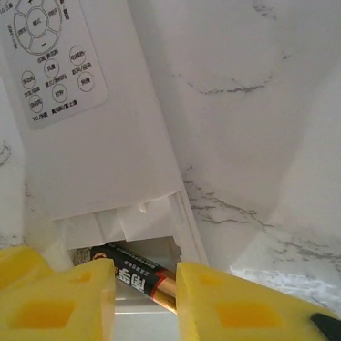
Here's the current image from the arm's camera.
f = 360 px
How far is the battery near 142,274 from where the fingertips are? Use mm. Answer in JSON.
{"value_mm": 21}

